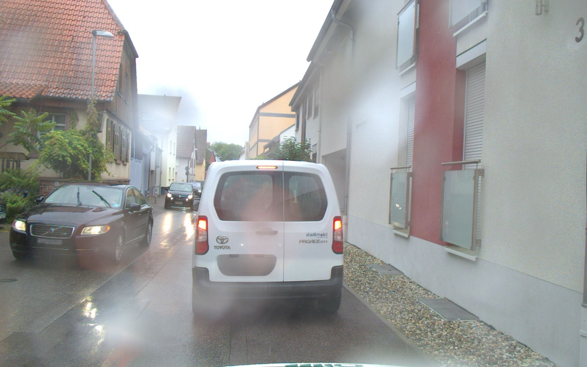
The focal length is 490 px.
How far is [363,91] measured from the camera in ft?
43.5

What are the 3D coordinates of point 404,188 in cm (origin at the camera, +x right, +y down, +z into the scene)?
(199, 14, 929)

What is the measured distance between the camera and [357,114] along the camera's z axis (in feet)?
43.9

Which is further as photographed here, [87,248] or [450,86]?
[87,248]

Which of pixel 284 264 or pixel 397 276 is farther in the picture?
pixel 397 276

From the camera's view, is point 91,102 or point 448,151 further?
point 91,102

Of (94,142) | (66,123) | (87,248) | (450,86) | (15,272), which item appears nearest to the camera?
(450,86)

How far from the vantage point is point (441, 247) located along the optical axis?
727cm

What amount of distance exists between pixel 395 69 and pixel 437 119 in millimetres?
2669

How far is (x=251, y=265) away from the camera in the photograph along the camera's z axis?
5386 millimetres

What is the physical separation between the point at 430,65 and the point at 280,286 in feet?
14.7

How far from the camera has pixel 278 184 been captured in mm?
5492

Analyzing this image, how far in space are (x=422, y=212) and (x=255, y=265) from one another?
12.0ft

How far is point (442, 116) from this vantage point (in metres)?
7.35

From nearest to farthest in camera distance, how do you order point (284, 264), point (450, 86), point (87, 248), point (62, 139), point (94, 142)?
point (284, 264) → point (450, 86) → point (87, 248) → point (62, 139) → point (94, 142)

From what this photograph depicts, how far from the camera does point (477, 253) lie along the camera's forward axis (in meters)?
6.20

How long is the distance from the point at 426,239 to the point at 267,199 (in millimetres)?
3444

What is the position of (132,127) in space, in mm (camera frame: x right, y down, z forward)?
(-8979, -2737, 26683)

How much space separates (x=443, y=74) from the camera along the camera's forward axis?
24.5ft

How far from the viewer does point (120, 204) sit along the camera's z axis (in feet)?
33.3

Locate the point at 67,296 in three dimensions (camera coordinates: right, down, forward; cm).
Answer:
(-395, 190, 844)

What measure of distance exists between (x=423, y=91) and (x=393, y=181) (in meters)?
1.87

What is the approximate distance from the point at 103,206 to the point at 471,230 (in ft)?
20.6
